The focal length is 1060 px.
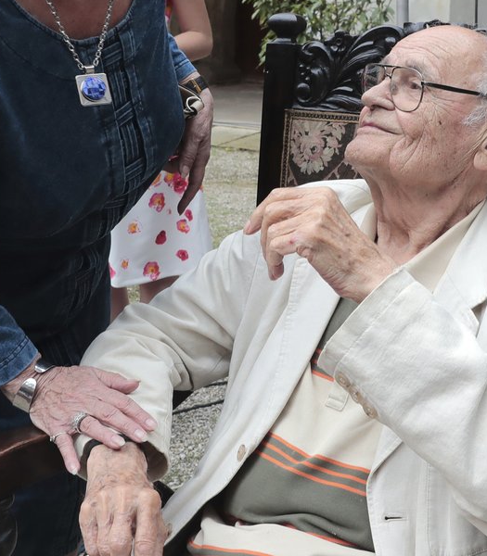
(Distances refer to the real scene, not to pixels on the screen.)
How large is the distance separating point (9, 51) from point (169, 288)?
1.99ft

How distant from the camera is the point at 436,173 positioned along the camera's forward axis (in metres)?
1.75

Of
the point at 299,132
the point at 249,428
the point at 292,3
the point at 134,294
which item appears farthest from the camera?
the point at 292,3

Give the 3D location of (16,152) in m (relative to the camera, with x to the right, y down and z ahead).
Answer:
(-0.33, -0.18, 1.51)

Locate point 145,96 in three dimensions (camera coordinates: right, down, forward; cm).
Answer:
(-16, -29, 168)

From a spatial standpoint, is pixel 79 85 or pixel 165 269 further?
pixel 165 269

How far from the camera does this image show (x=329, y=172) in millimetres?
2187

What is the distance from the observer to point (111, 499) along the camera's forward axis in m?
1.56

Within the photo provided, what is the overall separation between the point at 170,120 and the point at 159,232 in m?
1.41

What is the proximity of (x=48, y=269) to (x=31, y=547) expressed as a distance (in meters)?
0.52

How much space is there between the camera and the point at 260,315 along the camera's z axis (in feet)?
6.15

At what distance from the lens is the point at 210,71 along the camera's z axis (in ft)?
42.0

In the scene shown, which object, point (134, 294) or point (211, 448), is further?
point (134, 294)

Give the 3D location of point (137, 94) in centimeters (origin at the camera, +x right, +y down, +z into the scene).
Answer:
(-17, -29, 167)

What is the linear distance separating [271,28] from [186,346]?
734 millimetres

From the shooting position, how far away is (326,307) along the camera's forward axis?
5.82ft

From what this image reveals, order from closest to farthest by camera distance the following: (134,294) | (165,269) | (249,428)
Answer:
(249,428) → (165,269) → (134,294)

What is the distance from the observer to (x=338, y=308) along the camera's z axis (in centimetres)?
178

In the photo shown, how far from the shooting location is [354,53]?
2.15 metres

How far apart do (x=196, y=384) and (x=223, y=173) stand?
496 cm

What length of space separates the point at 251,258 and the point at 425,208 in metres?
0.32

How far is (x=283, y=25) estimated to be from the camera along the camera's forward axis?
86.4 inches

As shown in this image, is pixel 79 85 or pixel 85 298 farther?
pixel 85 298
